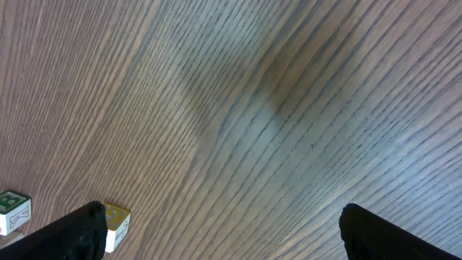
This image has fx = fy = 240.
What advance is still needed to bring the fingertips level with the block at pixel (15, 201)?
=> Still 12.8 centimetres.
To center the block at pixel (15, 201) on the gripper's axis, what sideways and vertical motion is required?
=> Go 23.8 centimetres left and 11.0 centimetres down.
